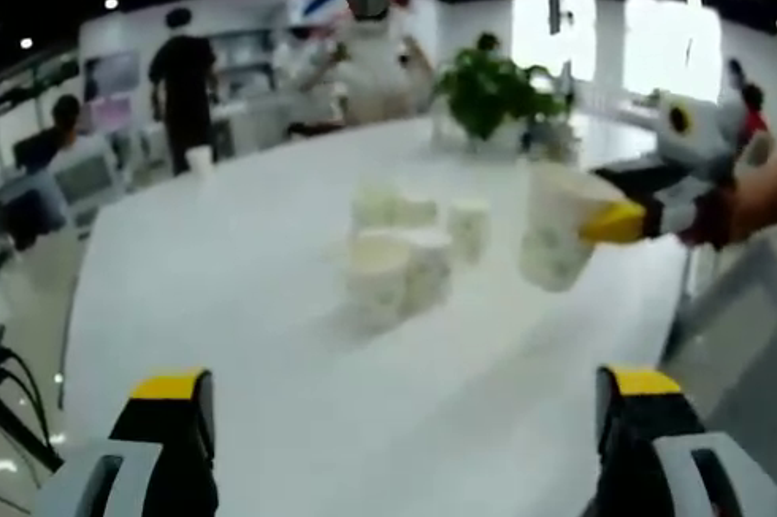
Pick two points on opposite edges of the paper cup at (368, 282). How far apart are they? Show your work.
Physical size: about 6.2 cm
Edge pixels: (348, 282), (406, 282)
Size in the image = 406 - 348 = 58 px
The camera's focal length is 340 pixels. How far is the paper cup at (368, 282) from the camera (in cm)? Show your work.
Distance from the camera = focal length * physical size / size in the image = 340 * 6.2 / 58 = 36.3 cm
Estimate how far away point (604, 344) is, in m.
0.30
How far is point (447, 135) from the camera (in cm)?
112.3
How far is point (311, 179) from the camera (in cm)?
81.4
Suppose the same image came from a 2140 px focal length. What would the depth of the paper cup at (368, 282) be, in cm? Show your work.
Distance from the camera = focal length * physical size / size in the image = 2140 * 6.2 / 58 = 228.8 cm
